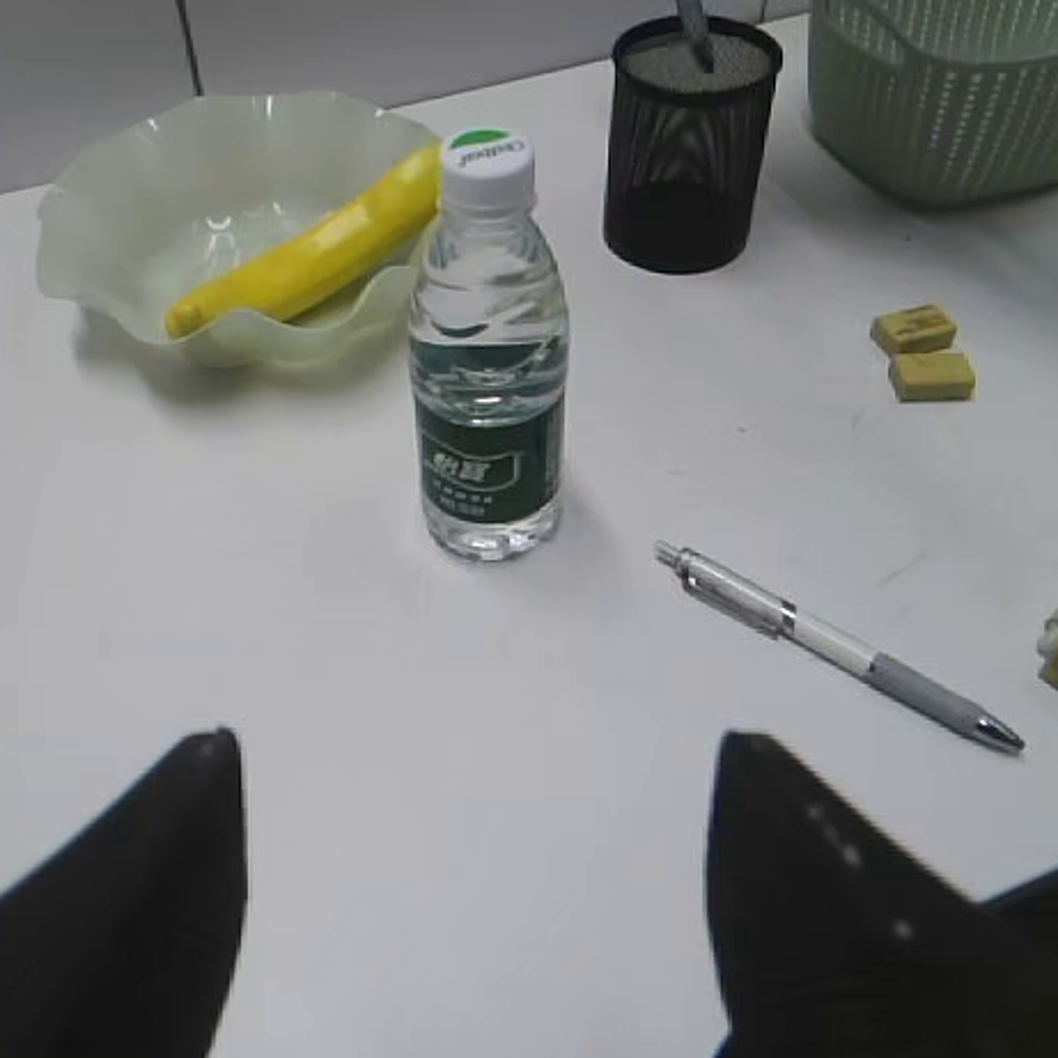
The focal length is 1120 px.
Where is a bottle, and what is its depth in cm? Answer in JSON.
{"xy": [489, 322], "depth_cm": 37.3}
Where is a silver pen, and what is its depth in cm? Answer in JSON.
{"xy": [705, 579], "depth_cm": 43.9}
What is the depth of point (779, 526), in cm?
46.4
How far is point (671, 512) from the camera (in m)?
0.472
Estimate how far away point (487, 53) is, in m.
0.721
